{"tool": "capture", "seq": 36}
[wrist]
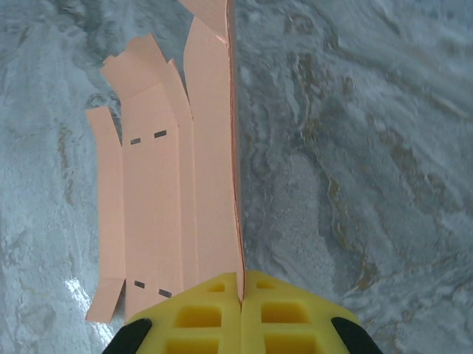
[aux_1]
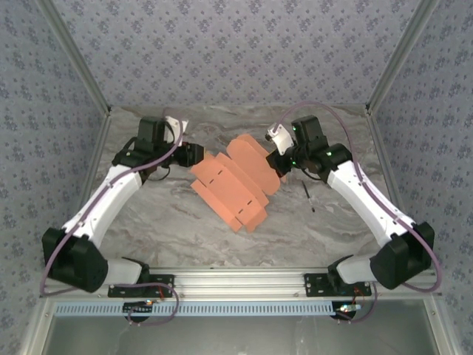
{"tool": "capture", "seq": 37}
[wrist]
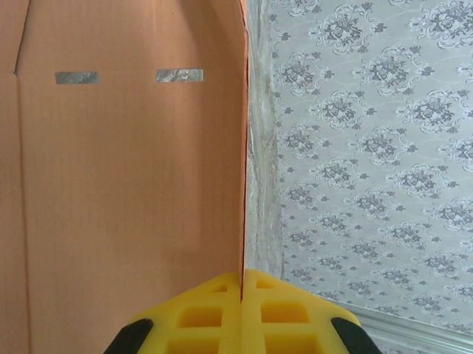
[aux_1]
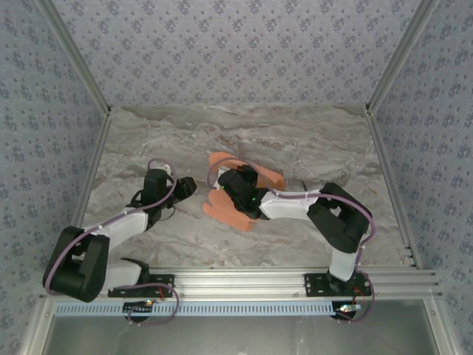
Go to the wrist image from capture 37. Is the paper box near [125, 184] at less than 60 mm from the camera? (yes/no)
no
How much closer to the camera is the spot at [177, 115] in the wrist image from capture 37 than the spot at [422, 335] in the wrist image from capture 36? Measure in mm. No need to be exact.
160 mm
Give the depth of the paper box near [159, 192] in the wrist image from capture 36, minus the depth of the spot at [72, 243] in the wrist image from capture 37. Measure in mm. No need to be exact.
135 mm
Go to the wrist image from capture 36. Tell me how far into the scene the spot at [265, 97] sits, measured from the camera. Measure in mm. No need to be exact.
387 mm
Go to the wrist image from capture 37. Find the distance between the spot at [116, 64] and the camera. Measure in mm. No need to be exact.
116 mm
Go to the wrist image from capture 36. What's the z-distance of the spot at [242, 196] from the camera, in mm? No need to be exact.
341 mm
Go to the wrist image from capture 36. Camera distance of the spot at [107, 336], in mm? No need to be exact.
298 mm
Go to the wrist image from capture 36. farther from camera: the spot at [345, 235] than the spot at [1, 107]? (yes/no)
no
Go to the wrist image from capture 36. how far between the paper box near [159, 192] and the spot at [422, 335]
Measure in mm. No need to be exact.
287 mm
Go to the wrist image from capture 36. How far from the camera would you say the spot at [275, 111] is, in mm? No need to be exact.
378 mm
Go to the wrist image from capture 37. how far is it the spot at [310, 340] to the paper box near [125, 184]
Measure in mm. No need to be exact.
95 mm
